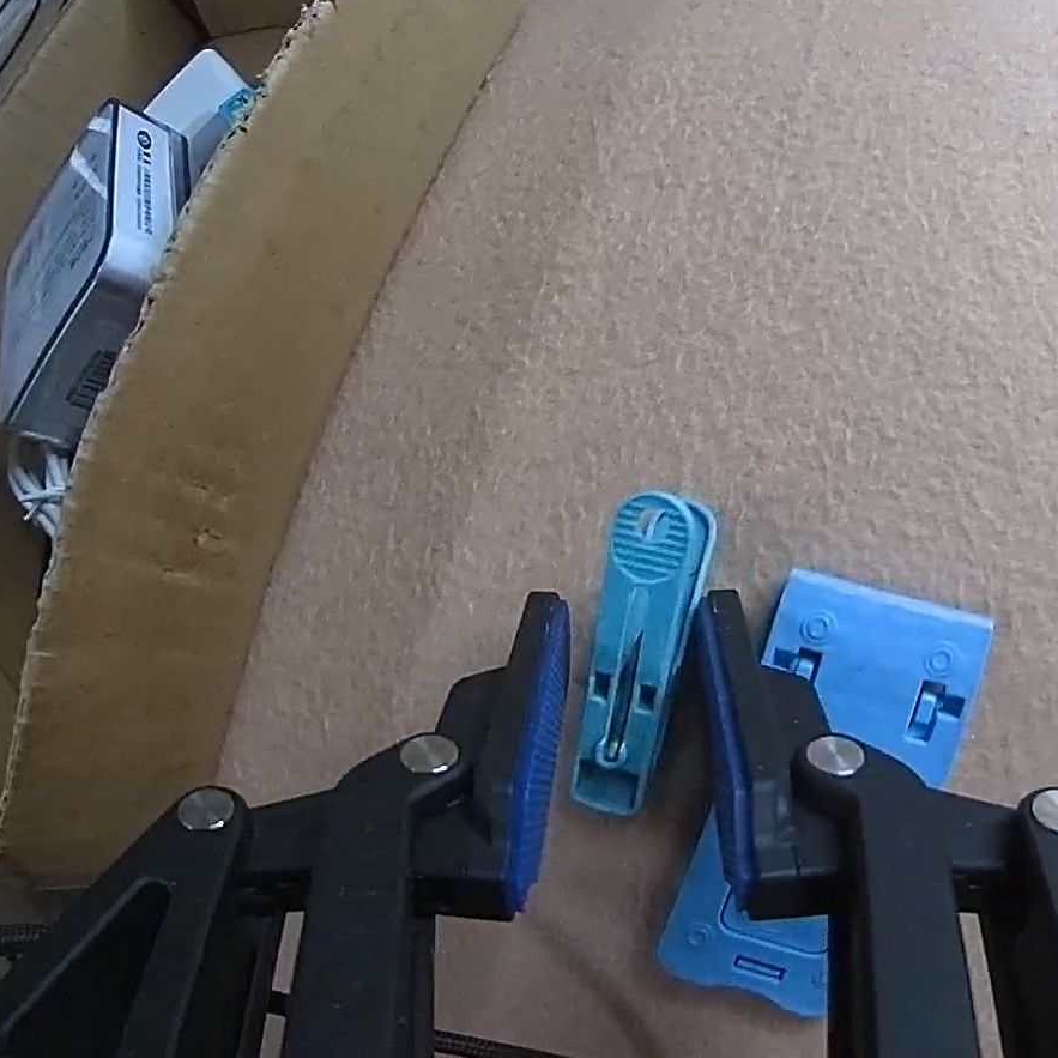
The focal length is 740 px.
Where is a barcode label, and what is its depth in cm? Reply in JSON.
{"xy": [90, 378], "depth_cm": 13.6}
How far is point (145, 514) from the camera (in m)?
0.104
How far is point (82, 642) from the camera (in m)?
0.092
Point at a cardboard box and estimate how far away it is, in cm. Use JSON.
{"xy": [71, 697], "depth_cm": 9.0}
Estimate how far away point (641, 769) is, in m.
0.114
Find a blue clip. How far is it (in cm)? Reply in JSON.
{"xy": [663, 534], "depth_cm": 12.3}
